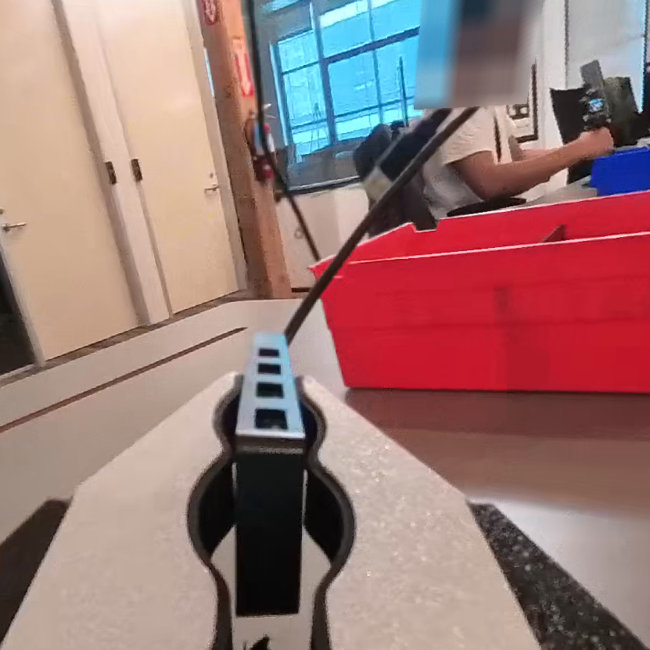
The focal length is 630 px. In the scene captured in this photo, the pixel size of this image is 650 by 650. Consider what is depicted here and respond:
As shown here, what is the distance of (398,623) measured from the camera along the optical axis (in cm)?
7.1

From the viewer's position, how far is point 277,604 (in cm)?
10.3

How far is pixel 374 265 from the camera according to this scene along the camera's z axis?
46.9 centimetres

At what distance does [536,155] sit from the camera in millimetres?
2259

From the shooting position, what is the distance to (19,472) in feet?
1.477

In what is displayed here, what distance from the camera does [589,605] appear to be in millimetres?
77

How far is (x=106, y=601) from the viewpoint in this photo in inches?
2.79

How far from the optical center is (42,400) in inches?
25.02

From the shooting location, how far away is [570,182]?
2.297 m
